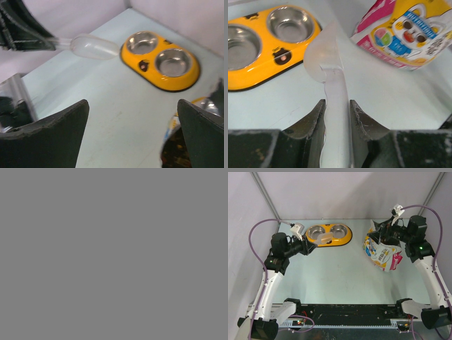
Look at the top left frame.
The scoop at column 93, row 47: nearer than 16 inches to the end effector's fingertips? yes
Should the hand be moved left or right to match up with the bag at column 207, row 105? right
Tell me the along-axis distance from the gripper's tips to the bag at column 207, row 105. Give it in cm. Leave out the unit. 3.1
